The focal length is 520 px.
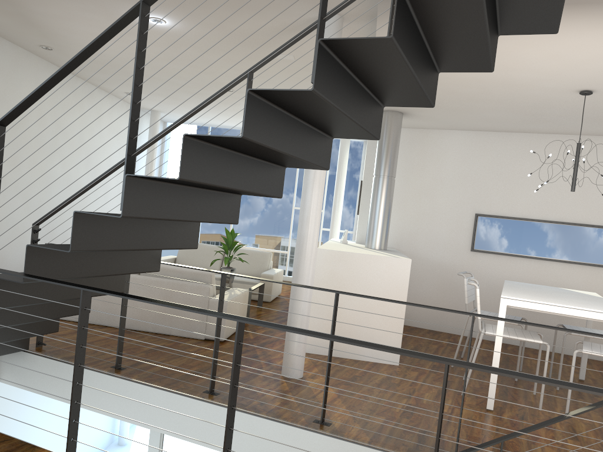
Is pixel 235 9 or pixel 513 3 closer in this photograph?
pixel 513 3

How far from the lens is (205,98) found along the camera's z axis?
6475mm

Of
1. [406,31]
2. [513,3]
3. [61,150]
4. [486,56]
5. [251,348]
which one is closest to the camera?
[406,31]

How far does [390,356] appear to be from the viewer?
13.5ft

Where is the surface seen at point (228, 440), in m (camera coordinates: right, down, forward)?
(-0.25, 0.69, 1.79)

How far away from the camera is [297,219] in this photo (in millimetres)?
8634

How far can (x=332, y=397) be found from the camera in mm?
3192

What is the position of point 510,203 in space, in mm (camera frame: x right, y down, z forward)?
(2185, -373, 5449)

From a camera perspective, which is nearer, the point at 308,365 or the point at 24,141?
the point at 308,365

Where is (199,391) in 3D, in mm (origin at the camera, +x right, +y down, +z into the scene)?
(-593, 884, 3046)

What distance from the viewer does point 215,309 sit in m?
4.19

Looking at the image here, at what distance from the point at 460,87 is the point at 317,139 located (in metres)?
2.05

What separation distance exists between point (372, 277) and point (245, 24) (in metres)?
2.11

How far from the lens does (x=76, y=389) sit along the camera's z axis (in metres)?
2.05

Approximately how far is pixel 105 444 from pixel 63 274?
6.36 metres

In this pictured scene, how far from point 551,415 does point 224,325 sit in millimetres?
2407

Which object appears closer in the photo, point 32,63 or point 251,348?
point 251,348

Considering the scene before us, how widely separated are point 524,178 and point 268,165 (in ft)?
12.3

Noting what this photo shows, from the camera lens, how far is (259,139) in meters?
1.93

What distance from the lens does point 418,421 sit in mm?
2961

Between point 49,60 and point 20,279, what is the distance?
4.04 m

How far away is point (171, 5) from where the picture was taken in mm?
3538

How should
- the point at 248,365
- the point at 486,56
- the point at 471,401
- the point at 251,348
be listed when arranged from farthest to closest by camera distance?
the point at 251,348
the point at 248,365
the point at 471,401
the point at 486,56
